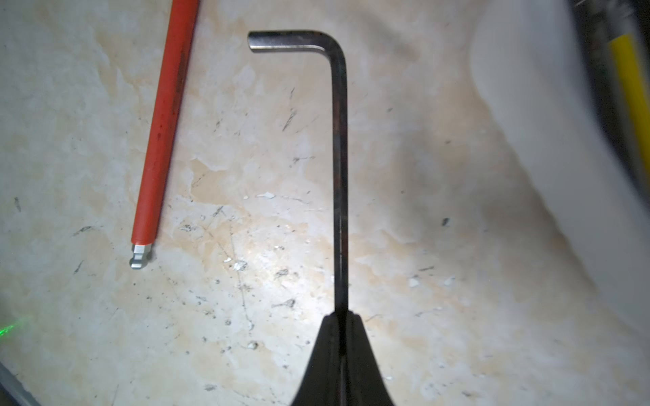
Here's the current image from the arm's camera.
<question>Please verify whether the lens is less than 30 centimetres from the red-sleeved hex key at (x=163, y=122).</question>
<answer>yes</answer>
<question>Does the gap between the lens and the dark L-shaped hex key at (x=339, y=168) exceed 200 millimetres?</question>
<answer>no</answer>
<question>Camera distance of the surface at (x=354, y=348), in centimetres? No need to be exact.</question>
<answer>7</answer>
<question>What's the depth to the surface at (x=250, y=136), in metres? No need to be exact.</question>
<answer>0.17</answer>
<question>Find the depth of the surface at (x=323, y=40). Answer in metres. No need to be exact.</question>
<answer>0.09</answer>
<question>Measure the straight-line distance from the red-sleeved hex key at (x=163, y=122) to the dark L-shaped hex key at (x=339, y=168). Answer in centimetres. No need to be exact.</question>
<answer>15</answer>
